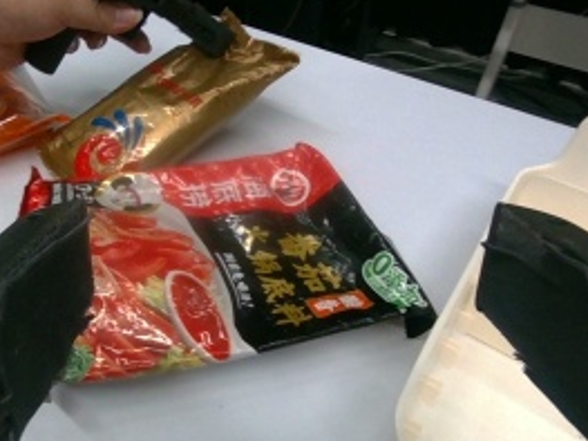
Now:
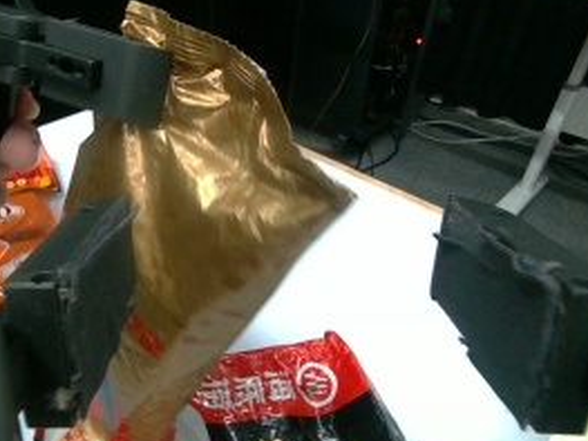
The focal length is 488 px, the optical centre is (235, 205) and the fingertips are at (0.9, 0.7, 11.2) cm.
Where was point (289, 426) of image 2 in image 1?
[266, 217]
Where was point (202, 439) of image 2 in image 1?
[183, 225]
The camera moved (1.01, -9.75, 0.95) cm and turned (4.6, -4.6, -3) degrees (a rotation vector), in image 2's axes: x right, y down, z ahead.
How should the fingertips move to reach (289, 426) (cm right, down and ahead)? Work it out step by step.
In image 1: (266, 217)
Lens distortion: small
Without the rotation = (266, 217) rotated by (-4.6, 4.6, 3) degrees = (304, 259)
Disparity in y = 259 − 426 = -167 px
Pixels from centre = 259 − 205 = 54 px
Depth = (focal length × move down − pixels from centre × move ahead) / disparity = (488 × (-9.75) − 54 × 0.95) / (-167) = (-4758 − 51.3) / (-167) = -4809.3 / (-167) = 28.8 cm
Right of the camera = (x − centre x) × depth / focal length = (289 − 235) × 28.8 / 488 = 3.2 cm
Down from the camera = (y − centre y) × depth / focal length = (426 − 205) × 28.8 / 488 = 13.0 cm
Offset = (right, down, depth) − fingertips = (3.2, 13.0, 28.8) − (0.9, 0.7, 11.2) = (2.3, 12.3, 17.6) cm
Would closing now pinch that exact spot? no
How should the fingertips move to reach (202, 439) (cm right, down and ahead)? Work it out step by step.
In image 1: (183, 225)
Lens distortion: small
Without the rotation = (183, 225) rotated by (-4.6, 4.6, 3) degrees = (220, 263)
Disparity in y = 263 − 439 = -176 px
Pixels from centre = 263 − 205 = 58 px
Depth = (focal length × move down − pixels from centre × move ahead) / disparity = (488 × (-9.75) − 58 × 0.95) / (-176) = (-4758 − 55.1) / (-176) = -4813.1 / (-176) = 27.3 cm
Right of the camera ≈ -1.9 cm
Down from the camera ≈ 13.3 cm
Offset = (right, down, depth) − fingertips = (-1.9, 13.3, 27.3) − (0.9, 0.7, 11.2) = (-2.8, 12.6, 16.1) cm
Would closing now pinch that exact spot? no
